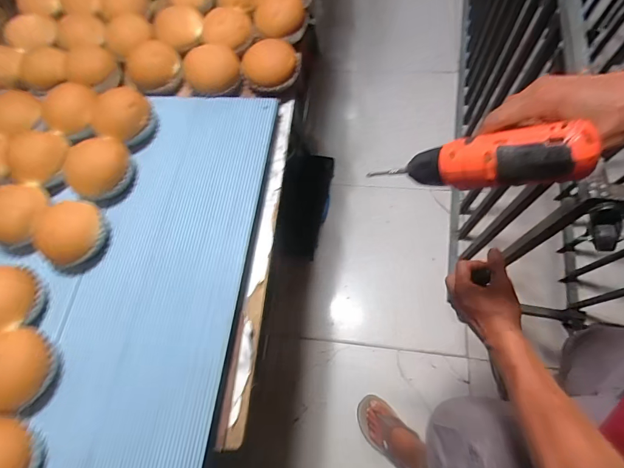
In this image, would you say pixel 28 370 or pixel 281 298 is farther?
pixel 281 298

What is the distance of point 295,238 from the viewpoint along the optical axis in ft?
4.396

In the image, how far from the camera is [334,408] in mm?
1088

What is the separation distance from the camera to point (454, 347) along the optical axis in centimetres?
110.0

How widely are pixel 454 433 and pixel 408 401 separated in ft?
1.590

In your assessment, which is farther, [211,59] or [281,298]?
[281,298]

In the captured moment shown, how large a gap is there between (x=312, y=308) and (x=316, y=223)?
0.329 meters

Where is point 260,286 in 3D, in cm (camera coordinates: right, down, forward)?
(-7.7, 7.8, 51.9)

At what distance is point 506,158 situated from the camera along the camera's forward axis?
0.926 ft

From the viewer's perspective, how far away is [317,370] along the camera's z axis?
3.739 feet

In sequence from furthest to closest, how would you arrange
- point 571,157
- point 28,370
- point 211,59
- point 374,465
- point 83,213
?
point 374,465, point 211,59, point 83,213, point 28,370, point 571,157

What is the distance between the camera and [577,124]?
0.262 metres

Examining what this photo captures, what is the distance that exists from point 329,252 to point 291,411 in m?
0.562

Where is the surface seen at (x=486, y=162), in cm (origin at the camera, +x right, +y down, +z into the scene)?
(14.5, -5.9, 29.0)

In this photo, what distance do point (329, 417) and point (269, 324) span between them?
0.350 m

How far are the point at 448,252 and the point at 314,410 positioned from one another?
26.42 inches

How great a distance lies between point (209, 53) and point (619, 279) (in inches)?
51.28

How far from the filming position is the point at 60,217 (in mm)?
520

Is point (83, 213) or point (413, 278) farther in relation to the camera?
point (413, 278)

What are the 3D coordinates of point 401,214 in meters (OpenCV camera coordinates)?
(0.318, -0.070, 1.239)

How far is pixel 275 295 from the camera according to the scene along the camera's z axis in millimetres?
1232

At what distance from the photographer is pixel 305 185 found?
1364 mm

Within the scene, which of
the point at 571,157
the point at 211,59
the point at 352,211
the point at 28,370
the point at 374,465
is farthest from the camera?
the point at 352,211
